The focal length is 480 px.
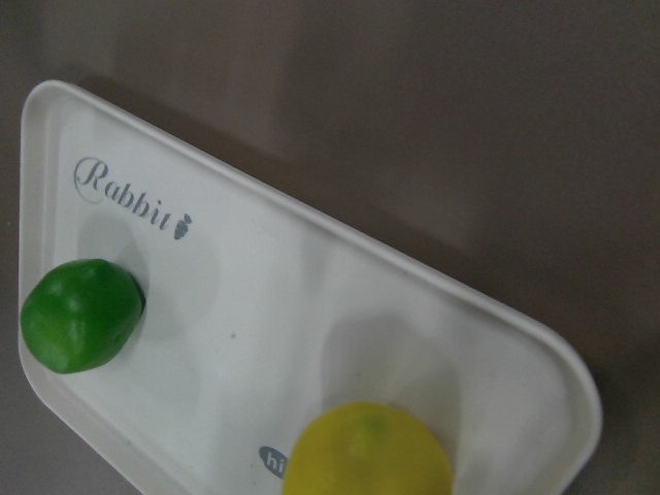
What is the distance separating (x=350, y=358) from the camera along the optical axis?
8.19 inches

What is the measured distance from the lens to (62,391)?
0.331 m

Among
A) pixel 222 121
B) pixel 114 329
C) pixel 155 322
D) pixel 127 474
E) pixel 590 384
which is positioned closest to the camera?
pixel 590 384

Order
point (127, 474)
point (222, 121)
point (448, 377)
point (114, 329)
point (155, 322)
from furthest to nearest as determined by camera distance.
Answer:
1. point (127, 474)
2. point (155, 322)
3. point (114, 329)
4. point (222, 121)
5. point (448, 377)

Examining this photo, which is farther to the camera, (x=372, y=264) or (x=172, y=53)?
(x=172, y=53)

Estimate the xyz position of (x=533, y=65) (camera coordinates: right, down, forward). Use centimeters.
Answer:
(6.3, -5.6, 14.8)

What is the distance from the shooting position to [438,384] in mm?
190

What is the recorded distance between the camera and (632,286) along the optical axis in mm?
150

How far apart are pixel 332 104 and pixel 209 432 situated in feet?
0.633

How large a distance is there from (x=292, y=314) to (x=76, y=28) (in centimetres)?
18.1

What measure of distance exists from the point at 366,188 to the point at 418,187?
2.1 cm

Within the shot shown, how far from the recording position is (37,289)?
0.767 ft

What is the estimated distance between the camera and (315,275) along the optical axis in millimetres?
206

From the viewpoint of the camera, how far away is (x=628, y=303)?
15.2 centimetres

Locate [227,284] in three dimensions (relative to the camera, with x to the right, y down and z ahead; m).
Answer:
(-0.051, 0.019, 0.232)

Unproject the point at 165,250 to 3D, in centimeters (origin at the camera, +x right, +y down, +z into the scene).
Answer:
(-8.6, 0.2, 24.7)

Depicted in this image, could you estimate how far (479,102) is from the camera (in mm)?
158

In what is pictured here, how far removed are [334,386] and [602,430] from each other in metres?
0.106

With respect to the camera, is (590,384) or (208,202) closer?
(590,384)

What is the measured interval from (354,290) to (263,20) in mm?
114

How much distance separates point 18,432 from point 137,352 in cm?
20.2

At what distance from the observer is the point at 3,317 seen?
352 mm

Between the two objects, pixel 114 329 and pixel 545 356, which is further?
pixel 114 329
